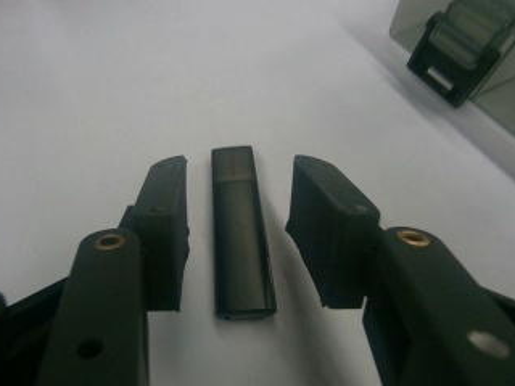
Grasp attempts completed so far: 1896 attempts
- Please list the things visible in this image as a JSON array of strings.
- ["slim dark rectangular stick", "two dark gripper jaws", "white surface", "partly visible clear container with a dark latch"]
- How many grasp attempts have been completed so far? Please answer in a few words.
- 1896 attempts
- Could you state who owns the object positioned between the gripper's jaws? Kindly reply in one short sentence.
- The owner cannot be determined from the photo.
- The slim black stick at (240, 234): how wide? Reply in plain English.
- That'd be about 0.6in.
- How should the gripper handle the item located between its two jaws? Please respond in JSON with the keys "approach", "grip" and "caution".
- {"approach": "centre the jaws on either side of the item before closing", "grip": "close gently on its long sides", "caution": "avoid squeezing hard, as the casing may be damaged"}
